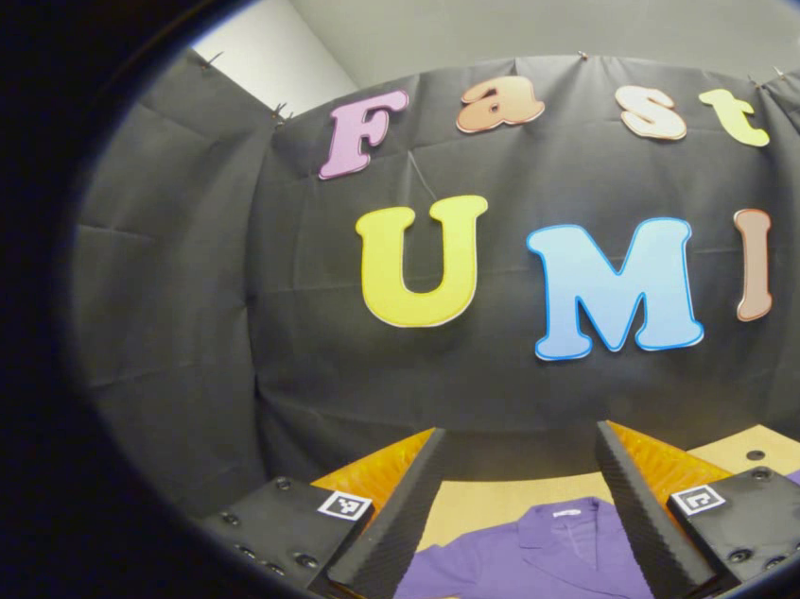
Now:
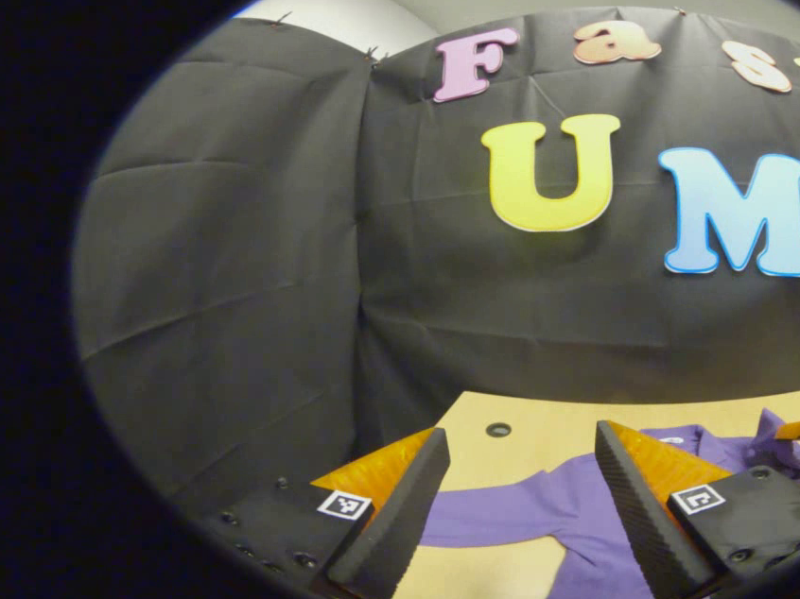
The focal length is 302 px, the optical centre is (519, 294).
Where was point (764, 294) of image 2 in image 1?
[647, 368]
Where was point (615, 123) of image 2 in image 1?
[482, 205]
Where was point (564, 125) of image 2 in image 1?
[432, 209]
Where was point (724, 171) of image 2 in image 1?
[597, 247]
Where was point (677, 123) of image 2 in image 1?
[551, 195]
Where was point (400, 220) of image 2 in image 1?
[285, 307]
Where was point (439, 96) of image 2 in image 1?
[323, 173]
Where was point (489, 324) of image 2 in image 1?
[371, 414]
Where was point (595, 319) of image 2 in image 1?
[470, 409]
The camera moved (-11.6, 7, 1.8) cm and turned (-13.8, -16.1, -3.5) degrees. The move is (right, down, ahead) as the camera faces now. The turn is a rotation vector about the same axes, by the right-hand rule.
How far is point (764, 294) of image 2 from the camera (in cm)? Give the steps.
Same point in image 1: (647, 368)
Lens distortion: too large to triangulate
Depth by eye ≈ 56.7 cm
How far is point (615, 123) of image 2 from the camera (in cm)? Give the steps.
Same point in image 1: (482, 205)
Lens distortion: too large to triangulate
Depth by eye ≈ 62.7 cm
